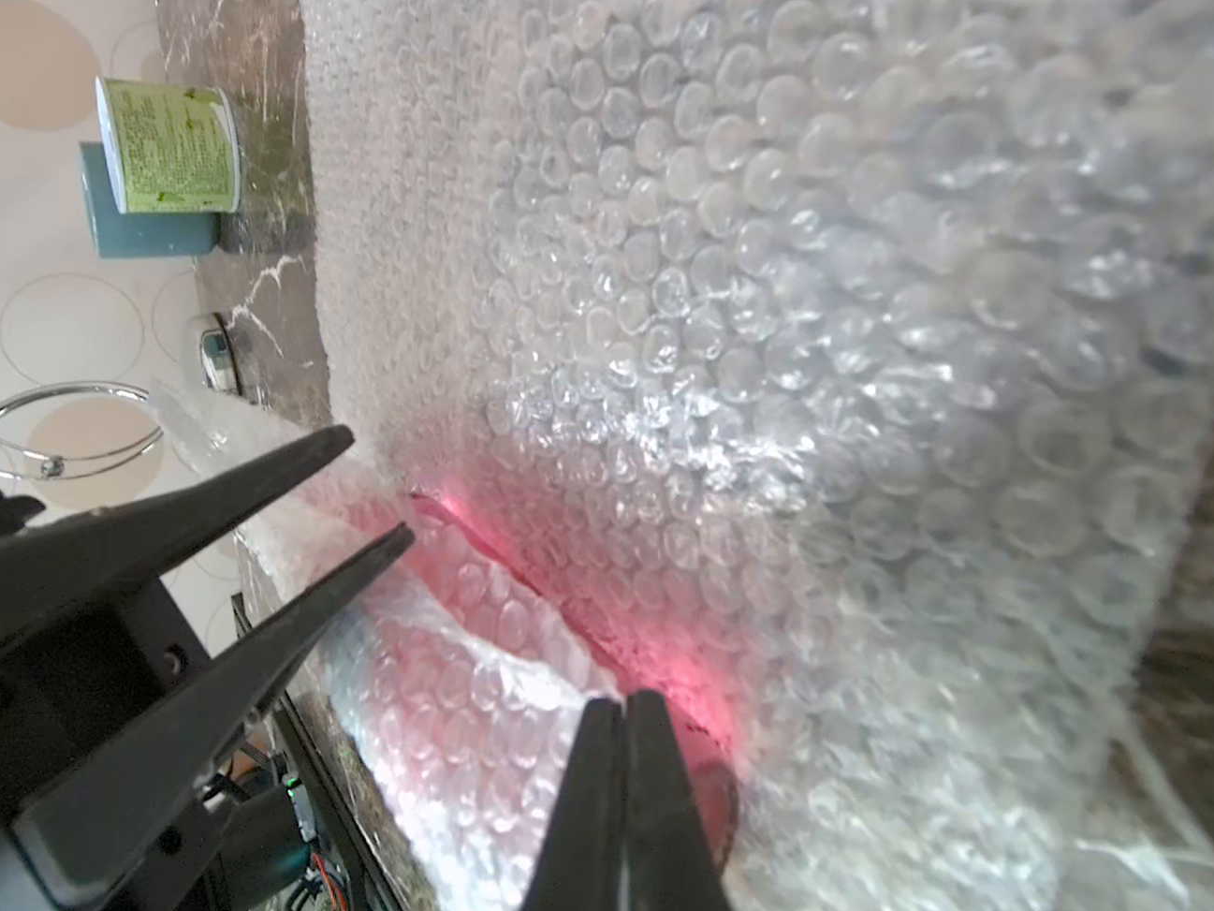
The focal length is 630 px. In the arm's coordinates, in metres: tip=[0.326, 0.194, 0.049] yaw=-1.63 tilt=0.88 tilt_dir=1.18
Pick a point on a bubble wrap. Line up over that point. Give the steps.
Bubble wrap: pixel (818, 133)
Spot straight below the gripper: (788, 622)
Gap right in the picture ≈ 0.002 m
Gap up in the picture ≈ 0.083 m
Picture right, in the arm's axes = (cos(yaw), sin(yaw)) = (cos(-1.63), sin(-1.63)) = (-0.059, -0.998)
Picture up, in the arm's axes = (-sin(yaw), cos(yaw)) = (0.998, -0.059)
Move = gap right × picture right + gap up × picture up = 0.002 × (-0.059, -0.998) + 0.083 × (0.998, -0.059) = (0.083, -0.007) m
New position = tip + move = (0.326, 0.194) + (0.083, -0.007) = (0.409, 0.187) m
Distance to move = √(0.083² + (-0.007)²) = 0.083 m
Lined up before the move (within 0.02 m)? 0.083 ≥ 0.02, so no
